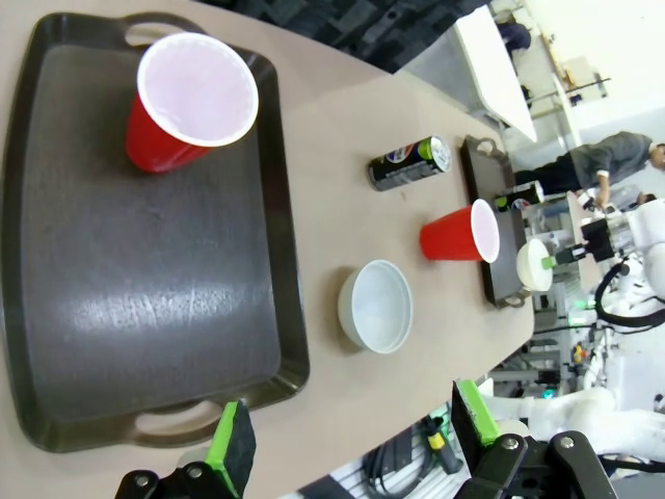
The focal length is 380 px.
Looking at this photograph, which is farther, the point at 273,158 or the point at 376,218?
the point at 376,218

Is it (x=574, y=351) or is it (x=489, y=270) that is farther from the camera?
(x=574, y=351)

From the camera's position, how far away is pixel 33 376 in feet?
0.714

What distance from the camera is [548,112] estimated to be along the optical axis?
3183 millimetres

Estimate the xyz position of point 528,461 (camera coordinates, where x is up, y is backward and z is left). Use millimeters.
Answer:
(-57, -83, -54)

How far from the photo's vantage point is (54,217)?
0.820ft

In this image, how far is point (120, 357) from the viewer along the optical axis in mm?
274

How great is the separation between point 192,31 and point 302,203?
0.237 metres

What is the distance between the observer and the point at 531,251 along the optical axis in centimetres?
76.2

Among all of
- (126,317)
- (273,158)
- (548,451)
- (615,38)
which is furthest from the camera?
(615,38)

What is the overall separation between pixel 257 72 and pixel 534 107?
4.109 meters

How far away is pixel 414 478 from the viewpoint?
29.14 inches

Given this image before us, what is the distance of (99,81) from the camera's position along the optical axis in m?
0.284

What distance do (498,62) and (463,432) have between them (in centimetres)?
154.7

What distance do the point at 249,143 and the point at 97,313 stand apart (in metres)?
0.240

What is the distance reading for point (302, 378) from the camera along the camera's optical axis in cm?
37.5

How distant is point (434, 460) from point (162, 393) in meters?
0.738

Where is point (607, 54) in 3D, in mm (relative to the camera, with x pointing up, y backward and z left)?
(2431, -3206, -3335)

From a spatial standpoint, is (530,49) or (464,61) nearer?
(464,61)

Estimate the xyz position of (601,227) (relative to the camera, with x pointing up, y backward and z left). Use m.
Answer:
(0.060, -0.658, -0.573)

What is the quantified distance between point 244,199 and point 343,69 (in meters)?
0.296

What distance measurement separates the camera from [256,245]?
0.389 metres

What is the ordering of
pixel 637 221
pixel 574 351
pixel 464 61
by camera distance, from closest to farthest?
1. pixel 637 221
2. pixel 464 61
3. pixel 574 351
